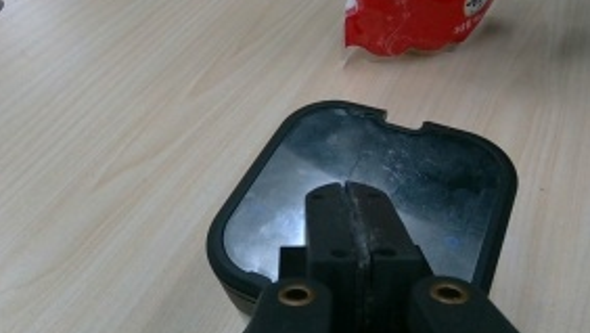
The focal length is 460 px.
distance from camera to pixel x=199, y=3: 383 millimetres
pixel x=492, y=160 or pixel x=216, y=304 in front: pixel x=492, y=160
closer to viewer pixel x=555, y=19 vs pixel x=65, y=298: pixel x=65, y=298
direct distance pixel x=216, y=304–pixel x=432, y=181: 124 millimetres
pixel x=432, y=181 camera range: 124 millimetres
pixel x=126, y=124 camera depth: 291 millimetres
